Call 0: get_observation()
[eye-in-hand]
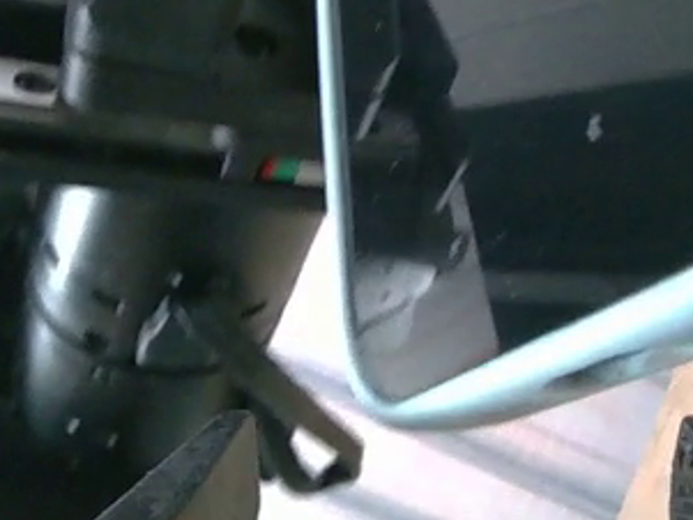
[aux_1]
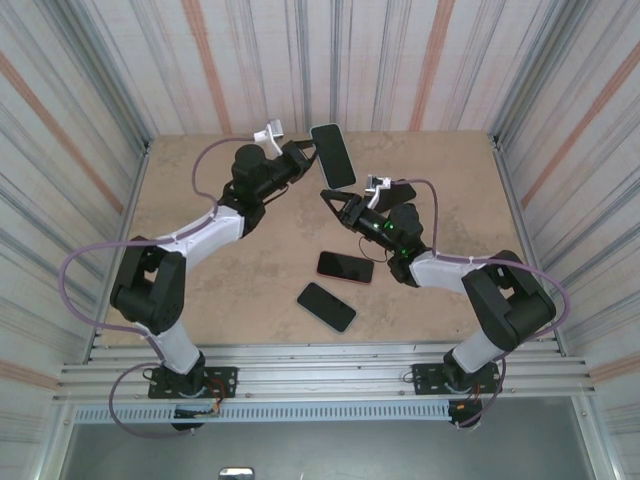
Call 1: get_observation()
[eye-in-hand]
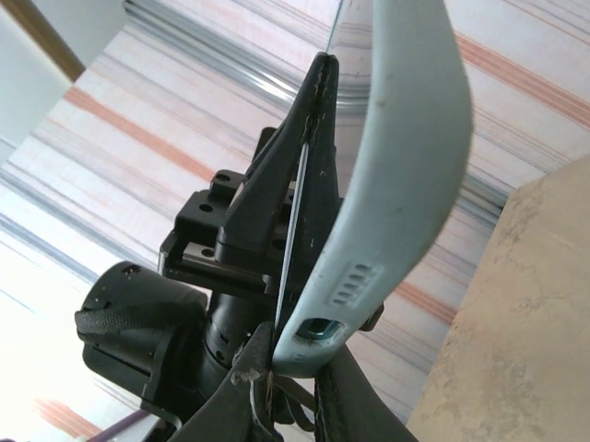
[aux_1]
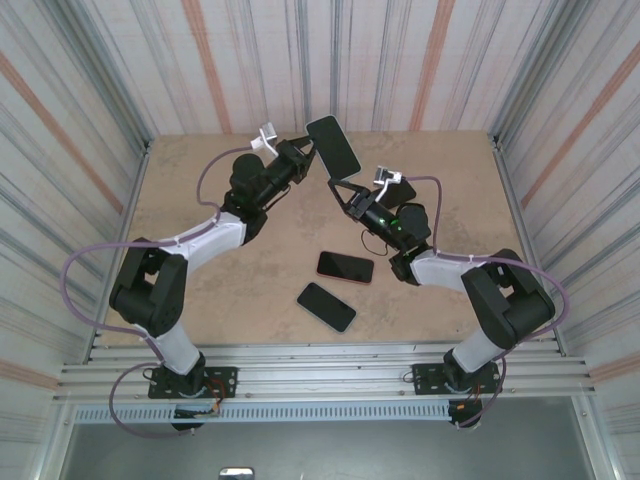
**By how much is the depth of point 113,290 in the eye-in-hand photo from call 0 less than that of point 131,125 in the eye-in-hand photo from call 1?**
61.2 cm

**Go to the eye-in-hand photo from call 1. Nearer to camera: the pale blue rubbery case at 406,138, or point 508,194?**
The pale blue rubbery case at 406,138

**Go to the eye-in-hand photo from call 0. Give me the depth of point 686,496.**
8.8 cm

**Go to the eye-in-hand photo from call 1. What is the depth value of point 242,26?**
72.6 cm

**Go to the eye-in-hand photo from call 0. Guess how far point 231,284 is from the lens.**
17.5 cm

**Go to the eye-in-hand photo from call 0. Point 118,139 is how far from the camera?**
14.1 cm

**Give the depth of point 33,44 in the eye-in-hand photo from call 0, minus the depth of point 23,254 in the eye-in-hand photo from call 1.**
-57.0 cm

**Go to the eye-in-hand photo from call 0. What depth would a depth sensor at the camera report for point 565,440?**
72.2 cm

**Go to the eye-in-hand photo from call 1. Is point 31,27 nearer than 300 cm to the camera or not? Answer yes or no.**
Yes

